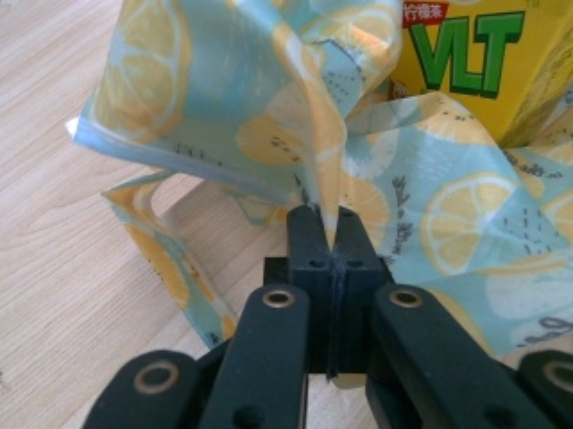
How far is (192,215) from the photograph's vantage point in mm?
206

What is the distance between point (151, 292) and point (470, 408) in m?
0.167

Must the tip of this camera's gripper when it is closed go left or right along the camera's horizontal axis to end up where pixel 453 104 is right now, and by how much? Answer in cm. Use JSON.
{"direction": "right", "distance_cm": 5.9}

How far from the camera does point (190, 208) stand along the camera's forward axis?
208 mm

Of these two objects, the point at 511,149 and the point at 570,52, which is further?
the point at 511,149

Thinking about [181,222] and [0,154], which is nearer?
[181,222]

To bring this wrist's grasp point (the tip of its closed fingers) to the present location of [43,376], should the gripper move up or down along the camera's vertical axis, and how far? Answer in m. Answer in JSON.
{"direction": "down", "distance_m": 0.068}

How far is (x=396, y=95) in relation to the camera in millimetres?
191

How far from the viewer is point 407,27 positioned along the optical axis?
0.158 metres

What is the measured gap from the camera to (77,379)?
0.572ft

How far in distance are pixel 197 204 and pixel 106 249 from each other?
0.054 metres

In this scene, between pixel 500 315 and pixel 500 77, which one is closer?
pixel 500 315

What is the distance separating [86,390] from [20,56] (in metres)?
0.261

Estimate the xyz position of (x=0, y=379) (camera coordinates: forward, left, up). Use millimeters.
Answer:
(179, 135, -78)

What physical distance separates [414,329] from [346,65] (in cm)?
9.5

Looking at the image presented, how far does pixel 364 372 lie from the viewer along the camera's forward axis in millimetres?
83

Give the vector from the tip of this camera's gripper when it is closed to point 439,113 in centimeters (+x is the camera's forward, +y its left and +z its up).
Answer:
(4.2, -5.3, 4.8)

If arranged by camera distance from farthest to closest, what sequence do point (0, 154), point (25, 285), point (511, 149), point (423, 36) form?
1. point (0, 154)
2. point (25, 285)
3. point (511, 149)
4. point (423, 36)

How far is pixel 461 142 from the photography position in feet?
0.495

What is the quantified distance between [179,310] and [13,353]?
0.278 ft

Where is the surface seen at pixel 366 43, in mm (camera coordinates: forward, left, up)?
(132, -27, 58)

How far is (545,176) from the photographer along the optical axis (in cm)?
17.2

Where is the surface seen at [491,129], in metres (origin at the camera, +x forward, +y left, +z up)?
(0.155, -0.082, 0.034)

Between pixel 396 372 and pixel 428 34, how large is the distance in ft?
0.445

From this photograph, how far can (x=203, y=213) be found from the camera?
20.6 cm

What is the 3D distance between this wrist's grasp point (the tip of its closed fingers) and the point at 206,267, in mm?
93

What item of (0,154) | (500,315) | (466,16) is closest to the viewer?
(500,315)
